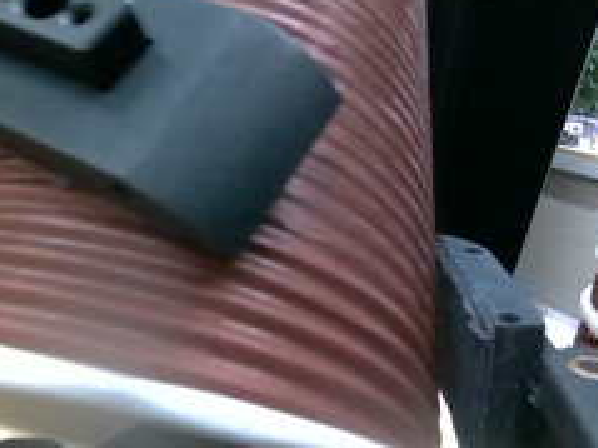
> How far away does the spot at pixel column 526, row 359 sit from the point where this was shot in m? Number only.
0.076
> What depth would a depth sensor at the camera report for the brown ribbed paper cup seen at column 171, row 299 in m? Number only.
0.061
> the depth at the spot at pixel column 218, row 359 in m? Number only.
0.061
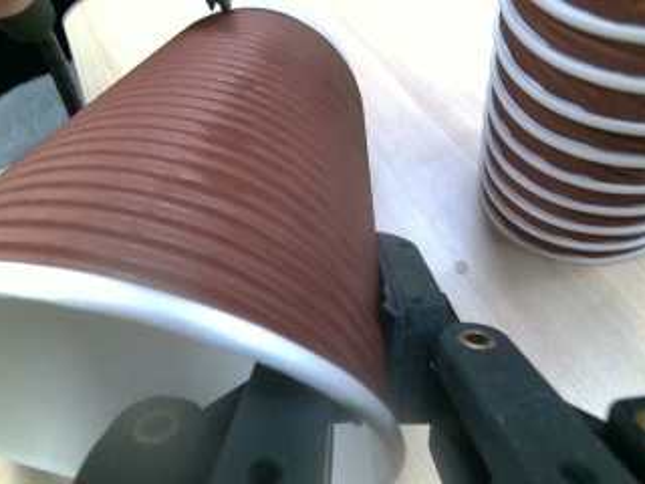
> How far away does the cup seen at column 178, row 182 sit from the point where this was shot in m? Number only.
0.069
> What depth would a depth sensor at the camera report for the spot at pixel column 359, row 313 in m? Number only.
0.077
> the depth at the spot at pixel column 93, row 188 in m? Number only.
0.066
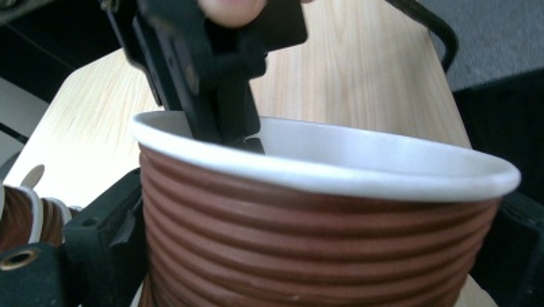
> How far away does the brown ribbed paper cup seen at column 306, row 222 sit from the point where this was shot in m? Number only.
0.044
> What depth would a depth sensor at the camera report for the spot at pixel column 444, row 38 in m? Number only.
0.243
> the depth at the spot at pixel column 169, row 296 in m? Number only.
0.062
